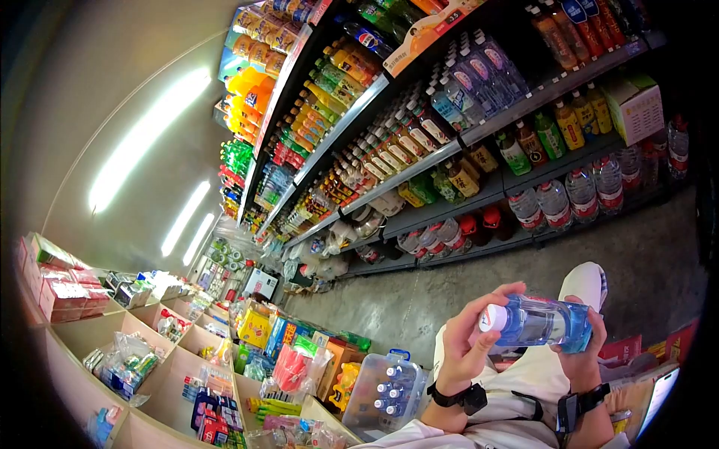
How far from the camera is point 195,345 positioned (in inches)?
54.38

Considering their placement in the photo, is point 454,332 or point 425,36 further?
point 425,36

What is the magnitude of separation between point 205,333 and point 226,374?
938 millimetres

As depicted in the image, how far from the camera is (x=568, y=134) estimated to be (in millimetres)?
591

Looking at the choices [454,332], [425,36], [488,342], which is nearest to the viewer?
[488,342]

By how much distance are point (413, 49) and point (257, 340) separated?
2.165 metres

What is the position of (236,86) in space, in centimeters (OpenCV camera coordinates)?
(-64.2, -65.5, 90.3)

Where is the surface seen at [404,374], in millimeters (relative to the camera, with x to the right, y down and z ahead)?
(156, 606, 720)

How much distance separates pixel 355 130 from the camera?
4.256 ft

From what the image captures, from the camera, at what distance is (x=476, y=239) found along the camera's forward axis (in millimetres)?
1297

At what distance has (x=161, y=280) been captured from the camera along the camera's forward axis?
144.4 cm

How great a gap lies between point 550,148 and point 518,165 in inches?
6.69

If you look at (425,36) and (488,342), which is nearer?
(488,342)

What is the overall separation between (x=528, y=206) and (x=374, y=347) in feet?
5.420

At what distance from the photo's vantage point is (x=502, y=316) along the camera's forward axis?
0.187 m

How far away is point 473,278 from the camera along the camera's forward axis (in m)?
1.406

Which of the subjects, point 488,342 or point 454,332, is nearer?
point 488,342

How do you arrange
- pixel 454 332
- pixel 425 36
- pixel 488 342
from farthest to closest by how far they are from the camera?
pixel 425 36
pixel 454 332
pixel 488 342

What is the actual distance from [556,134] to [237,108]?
1.475m

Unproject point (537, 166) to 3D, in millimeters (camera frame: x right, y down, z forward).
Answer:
(748, -214, 767)

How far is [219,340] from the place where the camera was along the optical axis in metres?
1.612

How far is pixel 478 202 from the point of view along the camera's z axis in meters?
1.093

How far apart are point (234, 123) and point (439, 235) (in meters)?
1.418
